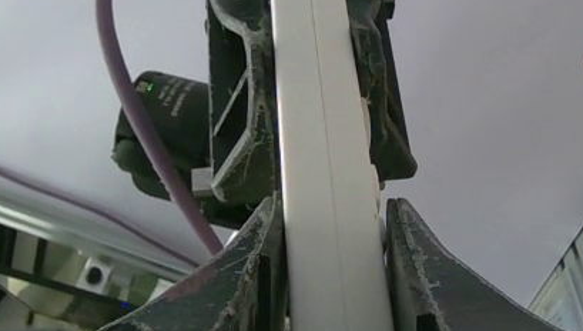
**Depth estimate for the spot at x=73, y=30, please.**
74.8cm.

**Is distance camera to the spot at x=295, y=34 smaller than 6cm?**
No.

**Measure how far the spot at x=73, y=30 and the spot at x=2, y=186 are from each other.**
26.2cm.

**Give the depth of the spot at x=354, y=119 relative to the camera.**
13.4cm.

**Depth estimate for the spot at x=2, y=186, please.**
87.9cm.

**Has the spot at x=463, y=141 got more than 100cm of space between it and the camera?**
No.

